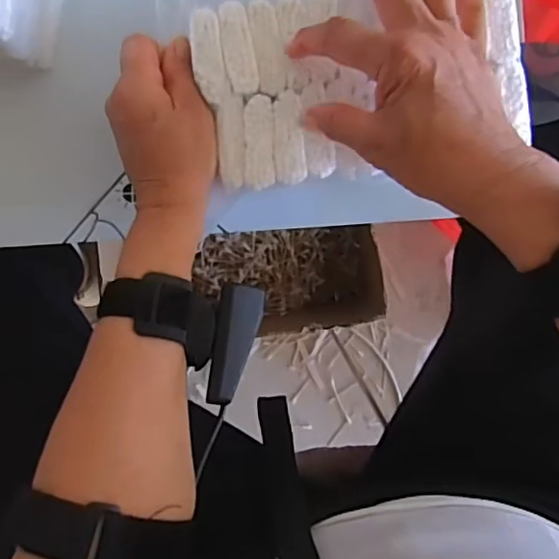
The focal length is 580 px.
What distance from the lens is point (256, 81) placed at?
0.334 metres

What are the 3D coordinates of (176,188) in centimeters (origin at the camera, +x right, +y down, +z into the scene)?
(-6.0, -5.4, 33.4)

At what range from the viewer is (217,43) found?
1.079ft

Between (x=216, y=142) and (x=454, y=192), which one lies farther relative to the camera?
(x=216, y=142)

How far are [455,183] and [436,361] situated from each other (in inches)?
7.46

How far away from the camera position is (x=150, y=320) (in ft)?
1.021

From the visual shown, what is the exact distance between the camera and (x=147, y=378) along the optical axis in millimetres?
304

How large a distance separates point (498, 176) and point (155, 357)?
7.50 inches

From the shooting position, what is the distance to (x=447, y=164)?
0.274 metres

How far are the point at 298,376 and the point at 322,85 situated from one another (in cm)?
62.0

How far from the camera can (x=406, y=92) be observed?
0.271m

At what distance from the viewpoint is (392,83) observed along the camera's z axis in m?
0.273

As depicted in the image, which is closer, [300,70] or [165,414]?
[165,414]

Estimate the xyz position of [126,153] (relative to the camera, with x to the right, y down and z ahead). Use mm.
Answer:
(-93, -77, 346)

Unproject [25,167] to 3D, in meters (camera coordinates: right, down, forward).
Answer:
(-0.208, -0.091, 0.463)

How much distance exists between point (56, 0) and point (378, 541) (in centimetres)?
38.3

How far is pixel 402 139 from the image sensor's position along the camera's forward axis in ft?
0.917

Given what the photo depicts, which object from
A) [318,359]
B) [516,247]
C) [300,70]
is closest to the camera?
[516,247]

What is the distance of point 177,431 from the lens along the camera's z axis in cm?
30.8

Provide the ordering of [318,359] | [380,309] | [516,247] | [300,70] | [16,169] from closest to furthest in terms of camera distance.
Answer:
[516,247] → [300,70] → [16,169] → [380,309] → [318,359]

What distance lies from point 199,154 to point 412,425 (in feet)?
0.797

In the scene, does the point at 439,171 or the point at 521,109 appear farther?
the point at 521,109

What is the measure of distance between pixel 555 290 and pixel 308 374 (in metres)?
0.563
